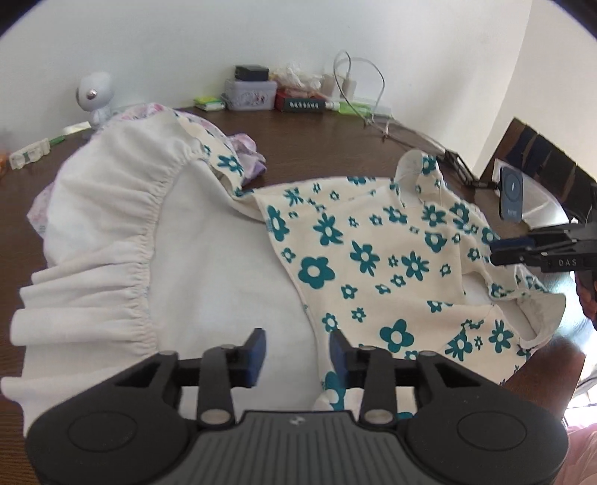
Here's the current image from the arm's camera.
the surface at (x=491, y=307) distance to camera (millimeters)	213
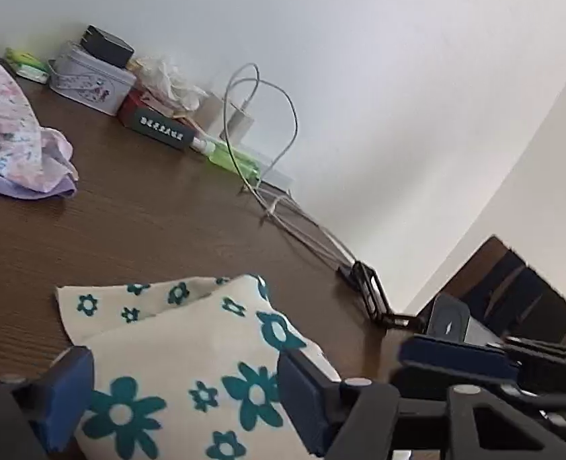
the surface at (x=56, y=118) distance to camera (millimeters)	522
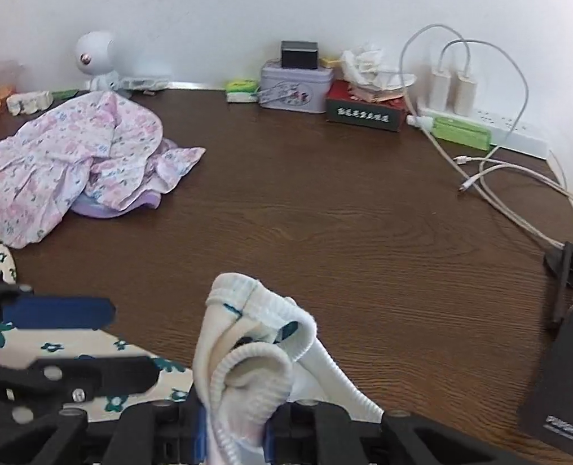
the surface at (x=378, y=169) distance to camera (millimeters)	492
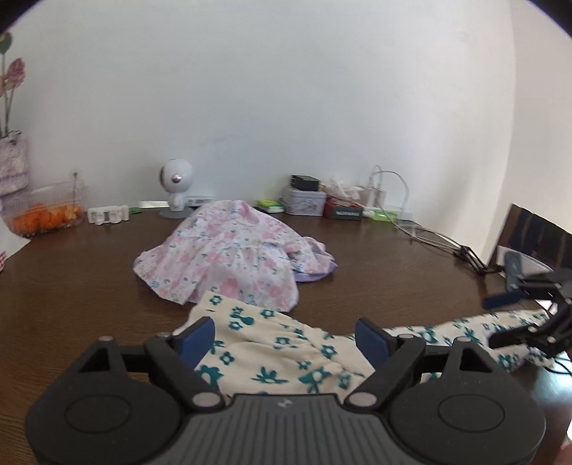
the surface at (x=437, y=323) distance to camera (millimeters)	331
